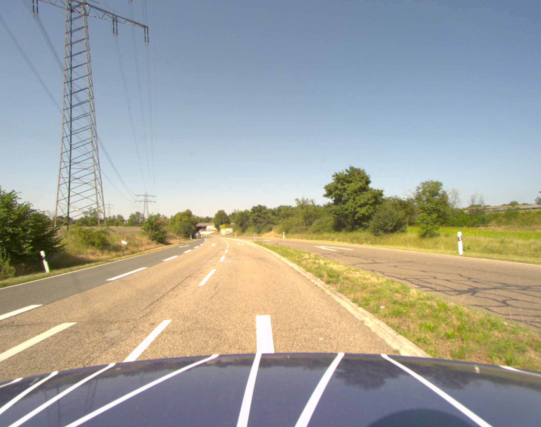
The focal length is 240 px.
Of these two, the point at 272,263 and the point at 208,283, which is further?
the point at 272,263

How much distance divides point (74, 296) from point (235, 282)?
460 centimetres

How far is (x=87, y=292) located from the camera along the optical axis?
23.0 ft

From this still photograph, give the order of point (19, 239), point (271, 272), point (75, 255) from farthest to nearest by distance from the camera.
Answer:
point (75, 255) > point (19, 239) > point (271, 272)

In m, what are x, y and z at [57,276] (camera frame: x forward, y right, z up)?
(10.09, -9.35, -2.77)

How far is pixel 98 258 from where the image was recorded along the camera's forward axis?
17.2 m

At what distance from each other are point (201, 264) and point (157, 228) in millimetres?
25896

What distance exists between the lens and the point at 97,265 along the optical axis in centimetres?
1345

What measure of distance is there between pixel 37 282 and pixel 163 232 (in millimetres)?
27867

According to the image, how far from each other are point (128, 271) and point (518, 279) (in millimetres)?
14445

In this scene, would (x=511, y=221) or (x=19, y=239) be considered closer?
(x=19, y=239)

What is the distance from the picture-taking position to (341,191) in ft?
97.9

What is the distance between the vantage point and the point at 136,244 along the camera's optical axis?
88.6ft

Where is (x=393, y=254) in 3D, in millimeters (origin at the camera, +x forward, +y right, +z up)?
(15001, 7407, -2512)

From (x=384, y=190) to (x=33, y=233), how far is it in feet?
104

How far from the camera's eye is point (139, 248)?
2430 cm

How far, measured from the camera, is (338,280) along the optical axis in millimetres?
6130

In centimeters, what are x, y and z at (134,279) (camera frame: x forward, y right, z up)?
(886, -518, -252)

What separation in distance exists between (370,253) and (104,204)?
48992mm

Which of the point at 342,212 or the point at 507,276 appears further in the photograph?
the point at 342,212

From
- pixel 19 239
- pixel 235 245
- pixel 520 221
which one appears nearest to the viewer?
pixel 19 239

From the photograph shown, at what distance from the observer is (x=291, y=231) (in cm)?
4629

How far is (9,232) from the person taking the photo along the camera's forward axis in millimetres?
10773
